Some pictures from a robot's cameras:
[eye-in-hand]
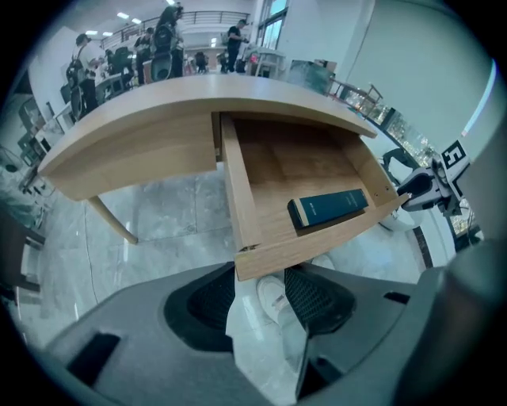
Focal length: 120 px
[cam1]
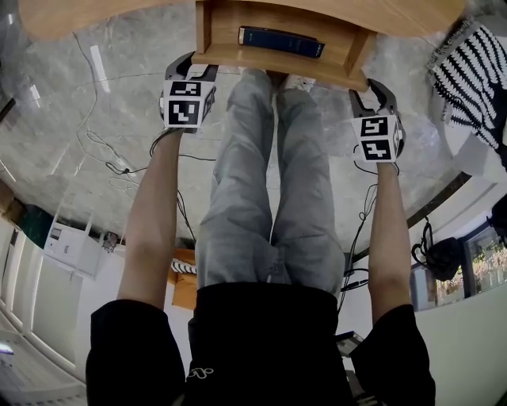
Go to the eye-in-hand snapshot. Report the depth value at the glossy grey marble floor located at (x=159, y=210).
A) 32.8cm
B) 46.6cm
B) 46.6cm
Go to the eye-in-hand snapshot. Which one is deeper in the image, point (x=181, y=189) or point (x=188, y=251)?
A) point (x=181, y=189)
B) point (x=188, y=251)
A) point (x=181, y=189)
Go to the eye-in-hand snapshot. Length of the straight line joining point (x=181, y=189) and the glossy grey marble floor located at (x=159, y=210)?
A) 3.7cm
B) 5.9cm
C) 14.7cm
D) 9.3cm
C) 14.7cm
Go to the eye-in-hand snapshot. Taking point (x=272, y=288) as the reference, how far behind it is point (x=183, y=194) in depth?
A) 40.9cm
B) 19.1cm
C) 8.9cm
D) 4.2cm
B) 19.1cm
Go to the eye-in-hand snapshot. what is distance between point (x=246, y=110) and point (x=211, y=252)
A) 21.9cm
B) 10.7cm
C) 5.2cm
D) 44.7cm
D) 44.7cm
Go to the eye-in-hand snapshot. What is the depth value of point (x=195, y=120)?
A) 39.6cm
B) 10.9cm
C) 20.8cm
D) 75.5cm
B) 10.9cm
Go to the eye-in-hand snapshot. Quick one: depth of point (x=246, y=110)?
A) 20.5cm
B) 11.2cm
B) 11.2cm
